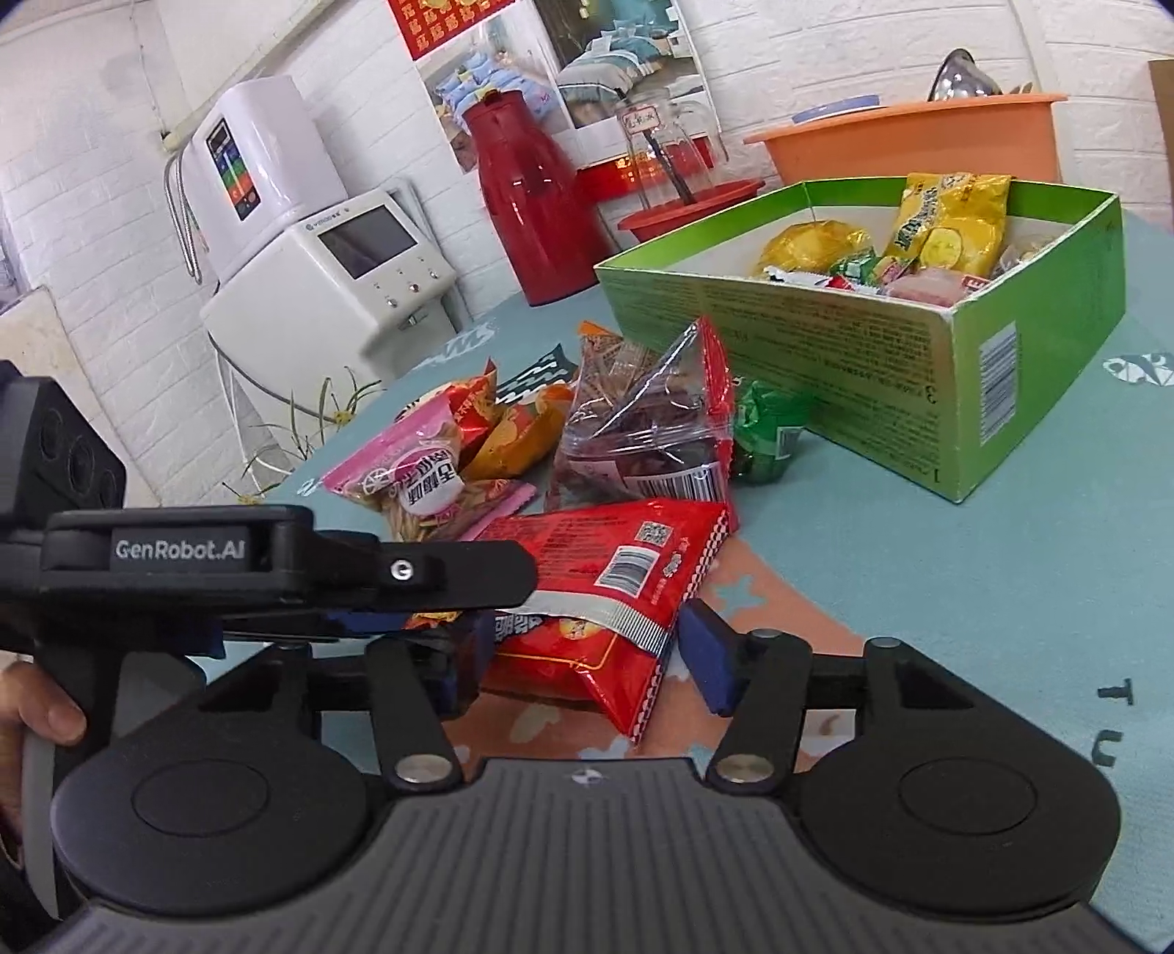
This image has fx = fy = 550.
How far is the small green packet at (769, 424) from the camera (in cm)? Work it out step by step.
Actual size ≈ 3.7 cm
Opposite edges: (765, 483), (773, 389)
Apparent size = sqrt((773 - 765)^2 + (483 - 389)^2) = 94 px
Depth = focal length * actual size / apparent size = 550 * 3.7 / 94 = 21.6 cm
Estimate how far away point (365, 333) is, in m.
0.716
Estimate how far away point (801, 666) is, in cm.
8.1
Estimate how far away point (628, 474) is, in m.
0.201
